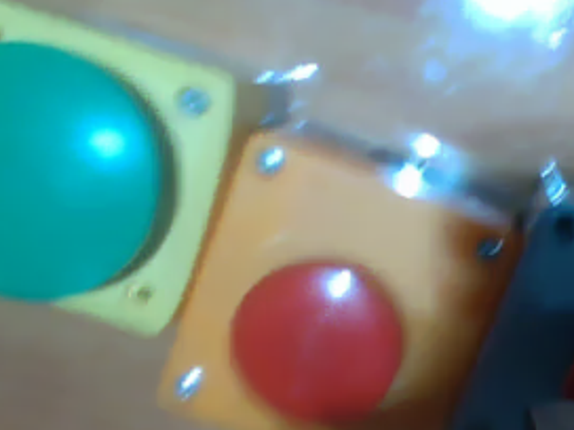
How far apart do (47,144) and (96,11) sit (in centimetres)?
9.9

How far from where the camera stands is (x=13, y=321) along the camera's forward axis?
33.4 centimetres

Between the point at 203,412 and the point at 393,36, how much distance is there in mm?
125

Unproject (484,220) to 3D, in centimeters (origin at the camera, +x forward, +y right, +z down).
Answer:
(23.5, 4.9, 0.1)

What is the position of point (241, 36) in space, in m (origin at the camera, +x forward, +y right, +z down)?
(0.303, -0.014, -0.056)

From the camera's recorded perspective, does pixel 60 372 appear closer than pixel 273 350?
No

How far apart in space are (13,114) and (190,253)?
5.3 cm

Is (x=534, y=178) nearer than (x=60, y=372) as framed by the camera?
Yes

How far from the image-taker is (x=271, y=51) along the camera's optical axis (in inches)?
11.88

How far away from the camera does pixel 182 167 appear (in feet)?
0.796

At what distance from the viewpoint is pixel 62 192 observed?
227mm

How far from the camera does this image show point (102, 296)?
252 millimetres

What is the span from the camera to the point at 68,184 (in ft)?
0.744

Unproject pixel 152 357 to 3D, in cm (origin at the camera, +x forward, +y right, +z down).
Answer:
(32.6, -4.4, 4.7)

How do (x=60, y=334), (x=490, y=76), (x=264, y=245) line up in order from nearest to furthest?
1. (x=264, y=245)
2. (x=490, y=76)
3. (x=60, y=334)

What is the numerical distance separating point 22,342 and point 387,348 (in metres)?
0.157

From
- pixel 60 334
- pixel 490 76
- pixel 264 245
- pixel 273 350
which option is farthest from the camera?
pixel 60 334

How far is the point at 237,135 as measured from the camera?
252 mm

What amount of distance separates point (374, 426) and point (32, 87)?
0.116 m

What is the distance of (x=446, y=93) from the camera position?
0.292 metres

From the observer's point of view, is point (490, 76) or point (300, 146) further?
point (490, 76)

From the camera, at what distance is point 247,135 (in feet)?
0.858
